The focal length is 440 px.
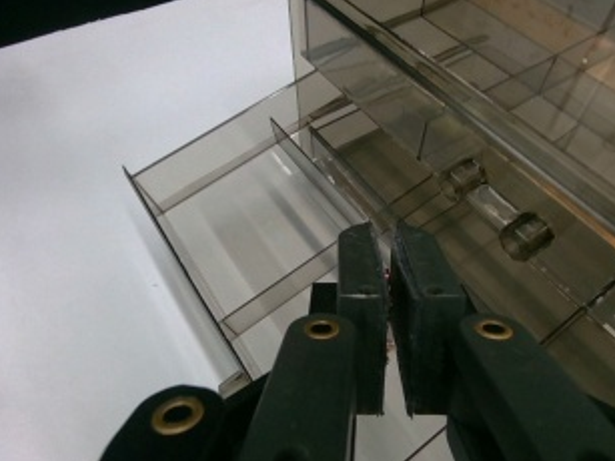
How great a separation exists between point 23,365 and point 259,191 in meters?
0.133

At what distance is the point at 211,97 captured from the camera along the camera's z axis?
0.292m

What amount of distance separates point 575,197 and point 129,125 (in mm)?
258

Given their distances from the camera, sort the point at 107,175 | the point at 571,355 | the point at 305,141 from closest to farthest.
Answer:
the point at 571,355 → the point at 305,141 → the point at 107,175

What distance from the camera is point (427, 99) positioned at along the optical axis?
0.130 m

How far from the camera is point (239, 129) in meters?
0.196

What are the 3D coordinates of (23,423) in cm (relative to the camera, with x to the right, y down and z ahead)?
(-11.3, 7.7, 18.4)

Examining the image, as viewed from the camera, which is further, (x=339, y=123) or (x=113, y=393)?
(x=339, y=123)

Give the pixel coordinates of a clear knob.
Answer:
[507,219]

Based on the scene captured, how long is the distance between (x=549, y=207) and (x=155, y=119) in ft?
0.802

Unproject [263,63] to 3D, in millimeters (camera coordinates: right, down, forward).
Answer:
(-30, -118, 310)

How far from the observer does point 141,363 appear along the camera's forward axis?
19.4 cm

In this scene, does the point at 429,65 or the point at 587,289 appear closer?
the point at 587,289

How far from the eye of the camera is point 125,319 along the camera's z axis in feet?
0.676

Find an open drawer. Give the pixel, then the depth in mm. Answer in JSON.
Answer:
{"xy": [231, 207], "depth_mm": 239}

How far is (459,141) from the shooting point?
0.415 feet

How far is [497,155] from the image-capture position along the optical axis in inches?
4.57

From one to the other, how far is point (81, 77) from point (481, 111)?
11.42 inches

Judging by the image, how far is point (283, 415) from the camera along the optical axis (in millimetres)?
54
